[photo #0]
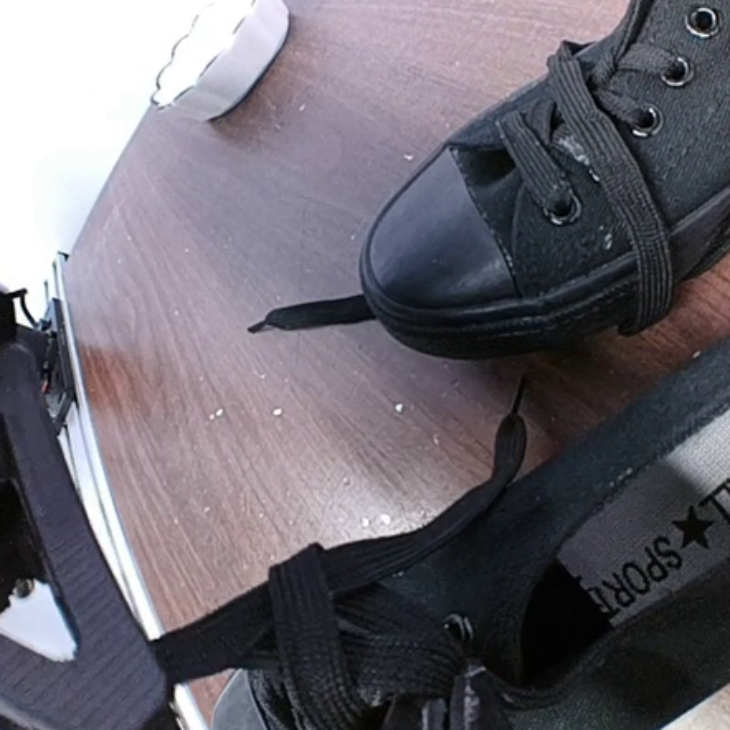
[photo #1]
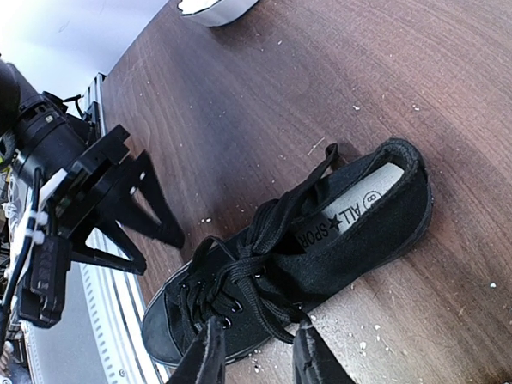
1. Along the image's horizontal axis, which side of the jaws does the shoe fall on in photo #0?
right
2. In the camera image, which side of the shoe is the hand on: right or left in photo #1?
left
